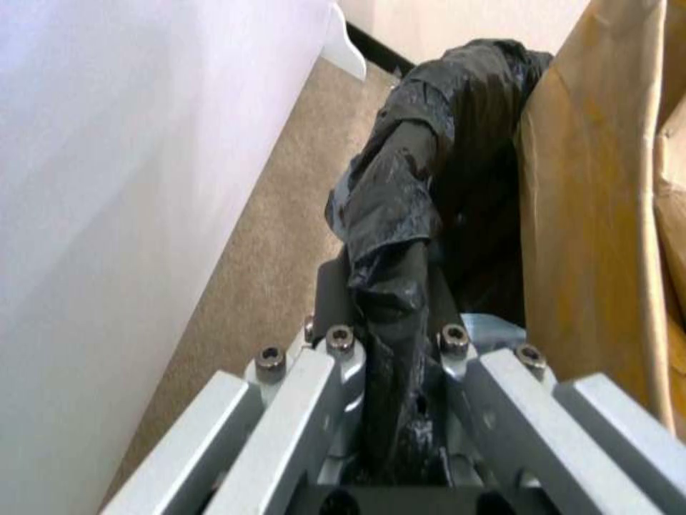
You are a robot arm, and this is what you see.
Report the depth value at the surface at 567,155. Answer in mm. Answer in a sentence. The surface at 567,155 appears at a camera distance of 126 millimetres.
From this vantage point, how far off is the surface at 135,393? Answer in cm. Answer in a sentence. From the viewpoint of this photo, the surface at 135,393 is 32.2 centimetres away.
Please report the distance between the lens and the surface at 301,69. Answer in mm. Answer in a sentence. The depth of the surface at 301,69 is 712 millimetres.
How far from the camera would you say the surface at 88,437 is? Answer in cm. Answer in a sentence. The distance from the camera to the surface at 88,437 is 25.0 centimetres.
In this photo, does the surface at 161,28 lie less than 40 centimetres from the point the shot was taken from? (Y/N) Y
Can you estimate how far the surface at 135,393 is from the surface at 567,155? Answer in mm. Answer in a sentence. Measured in 3D, the distance from the surface at 567,155 to the surface at 135,393 is 360 millimetres.
